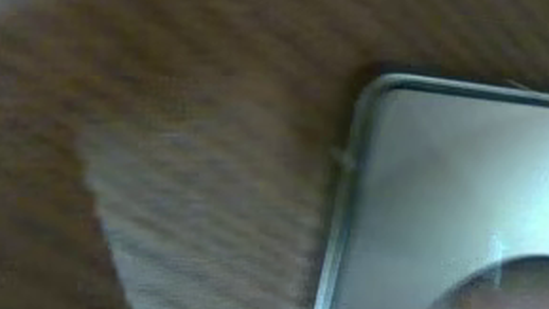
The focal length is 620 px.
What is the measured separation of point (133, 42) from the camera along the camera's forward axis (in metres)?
0.08

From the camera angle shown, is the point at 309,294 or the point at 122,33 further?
the point at 309,294

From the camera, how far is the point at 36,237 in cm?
8.8

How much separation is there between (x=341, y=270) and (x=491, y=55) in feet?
0.14

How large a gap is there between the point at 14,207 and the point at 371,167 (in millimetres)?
49

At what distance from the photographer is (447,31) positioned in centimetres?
9.1

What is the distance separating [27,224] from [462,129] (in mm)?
63

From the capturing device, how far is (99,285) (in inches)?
3.66

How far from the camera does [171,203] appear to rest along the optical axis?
3.57 inches

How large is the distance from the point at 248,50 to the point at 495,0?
0.04 m

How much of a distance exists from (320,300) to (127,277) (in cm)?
3.1

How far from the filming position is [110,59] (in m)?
0.08

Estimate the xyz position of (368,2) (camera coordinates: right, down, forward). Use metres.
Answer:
(0.013, -0.021, 0.087)

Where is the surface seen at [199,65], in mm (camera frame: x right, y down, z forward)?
(-9, -12, 84)

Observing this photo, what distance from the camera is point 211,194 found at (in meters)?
0.09

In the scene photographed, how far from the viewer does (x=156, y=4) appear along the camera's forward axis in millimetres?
80

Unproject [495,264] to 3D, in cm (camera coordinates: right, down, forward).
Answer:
(4.0, 2.0, 10.6)

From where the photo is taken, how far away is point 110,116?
0.276 feet

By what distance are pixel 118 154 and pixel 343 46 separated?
3.4 centimetres

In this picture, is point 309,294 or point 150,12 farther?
point 309,294
